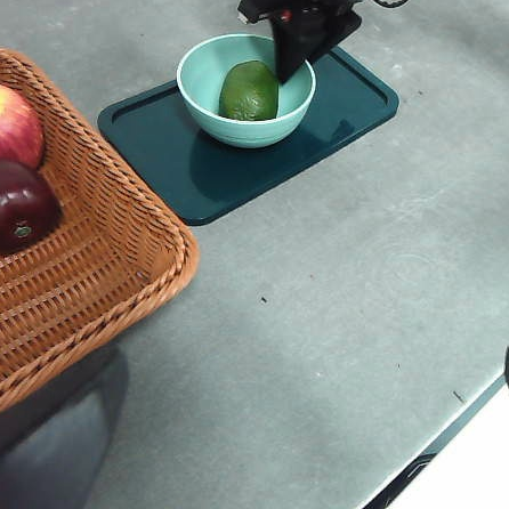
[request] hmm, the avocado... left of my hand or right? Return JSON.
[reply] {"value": "left"}
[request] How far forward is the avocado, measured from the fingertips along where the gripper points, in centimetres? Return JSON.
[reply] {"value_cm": 37.1}
